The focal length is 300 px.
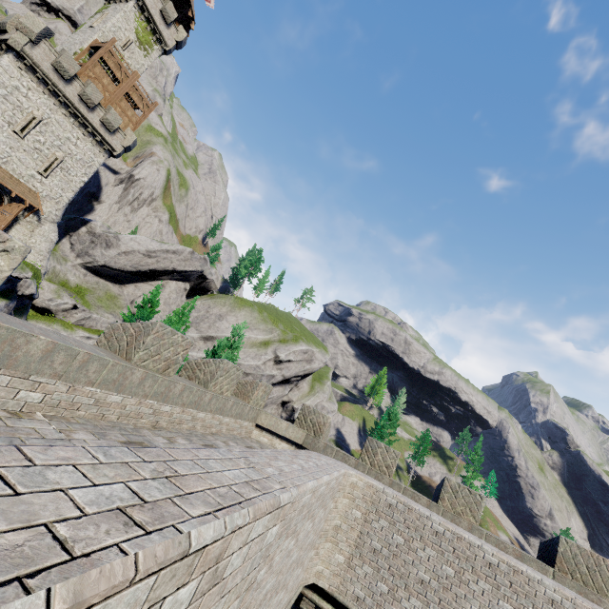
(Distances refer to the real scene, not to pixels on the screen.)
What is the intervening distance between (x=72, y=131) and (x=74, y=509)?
39488 millimetres

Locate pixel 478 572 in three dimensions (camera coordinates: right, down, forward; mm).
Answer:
(3805, 5869, 6672)

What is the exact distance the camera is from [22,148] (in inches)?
1052

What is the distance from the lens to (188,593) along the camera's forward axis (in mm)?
1729

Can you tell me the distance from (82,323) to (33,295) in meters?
9.66

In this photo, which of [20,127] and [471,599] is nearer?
[471,599]

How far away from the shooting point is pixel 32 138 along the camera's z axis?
27.1 metres

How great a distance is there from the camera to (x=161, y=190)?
206ft

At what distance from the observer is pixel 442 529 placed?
7117 mm

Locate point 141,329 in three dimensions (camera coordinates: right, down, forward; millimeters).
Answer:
(-3444, 532, 6426)

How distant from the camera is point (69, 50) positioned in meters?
30.8

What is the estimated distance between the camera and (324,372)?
7081cm

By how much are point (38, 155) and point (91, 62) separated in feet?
34.1

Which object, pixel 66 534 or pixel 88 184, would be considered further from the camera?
pixel 88 184

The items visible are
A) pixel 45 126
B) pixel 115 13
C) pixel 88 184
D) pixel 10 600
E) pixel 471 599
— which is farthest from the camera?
pixel 88 184

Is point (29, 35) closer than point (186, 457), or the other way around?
point (186, 457)

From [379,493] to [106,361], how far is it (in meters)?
6.99

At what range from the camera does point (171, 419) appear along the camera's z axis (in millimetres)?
7316

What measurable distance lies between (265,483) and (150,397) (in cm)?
447

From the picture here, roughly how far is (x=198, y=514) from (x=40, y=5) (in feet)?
313

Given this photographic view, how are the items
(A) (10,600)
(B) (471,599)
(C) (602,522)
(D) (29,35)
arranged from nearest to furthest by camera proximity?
(A) (10,600), (B) (471,599), (D) (29,35), (C) (602,522)

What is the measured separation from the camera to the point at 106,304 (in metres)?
38.3

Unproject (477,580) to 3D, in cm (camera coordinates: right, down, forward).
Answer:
(375, 601, 662)
